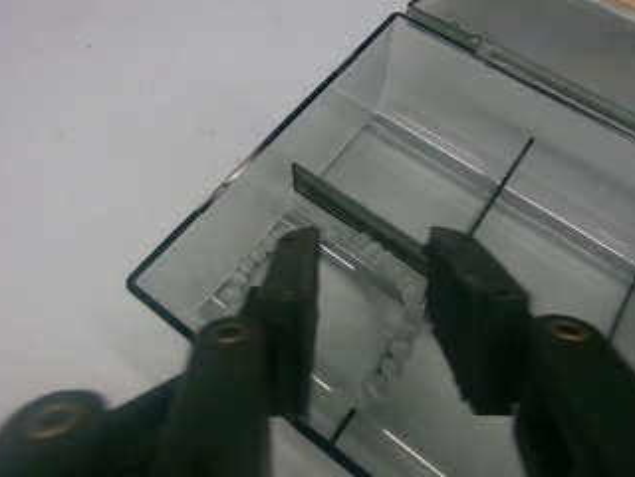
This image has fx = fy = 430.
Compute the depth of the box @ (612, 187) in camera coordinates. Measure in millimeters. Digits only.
147
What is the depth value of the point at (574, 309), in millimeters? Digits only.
146
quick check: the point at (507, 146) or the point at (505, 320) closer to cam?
point at (505, 320)
